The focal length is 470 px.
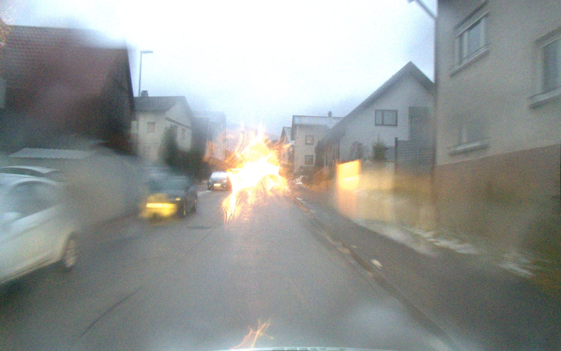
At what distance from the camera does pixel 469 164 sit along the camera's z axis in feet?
43.6

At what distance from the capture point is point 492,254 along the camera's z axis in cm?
805

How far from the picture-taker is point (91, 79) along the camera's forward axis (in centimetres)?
2039

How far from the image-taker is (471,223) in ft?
39.4

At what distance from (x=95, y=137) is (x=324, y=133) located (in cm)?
5096

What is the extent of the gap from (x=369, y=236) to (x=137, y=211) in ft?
27.2

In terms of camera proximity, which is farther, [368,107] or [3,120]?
[368,107]

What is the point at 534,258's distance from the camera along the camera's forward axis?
7.32 metres

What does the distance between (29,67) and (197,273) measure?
58.3ft

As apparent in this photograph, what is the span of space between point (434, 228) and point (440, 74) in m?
6.36

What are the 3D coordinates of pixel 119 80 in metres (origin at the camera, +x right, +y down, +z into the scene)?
(-8.25, -4.39, 23.52)

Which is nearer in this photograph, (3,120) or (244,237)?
(244,237)

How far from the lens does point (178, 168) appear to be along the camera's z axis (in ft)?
137

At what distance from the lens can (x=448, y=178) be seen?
14.8 m

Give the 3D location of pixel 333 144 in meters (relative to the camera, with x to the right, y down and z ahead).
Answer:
(4.25, -2.37, 41.08)

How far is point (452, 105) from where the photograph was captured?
48.7ft

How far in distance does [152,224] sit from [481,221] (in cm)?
996

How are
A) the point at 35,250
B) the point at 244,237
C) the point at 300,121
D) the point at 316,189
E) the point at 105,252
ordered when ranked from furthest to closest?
the point at 300,121
the point at 316,189
the point at 244,237
the point at 105,252
the point at 35,250

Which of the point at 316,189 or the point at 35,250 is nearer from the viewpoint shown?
the point at 35,250

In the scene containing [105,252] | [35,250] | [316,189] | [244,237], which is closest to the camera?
[35,250]

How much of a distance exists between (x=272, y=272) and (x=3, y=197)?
3.74 m

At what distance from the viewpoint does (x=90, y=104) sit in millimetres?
20056

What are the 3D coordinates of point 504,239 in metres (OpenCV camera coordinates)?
(4.45, 1.29, 9.58)
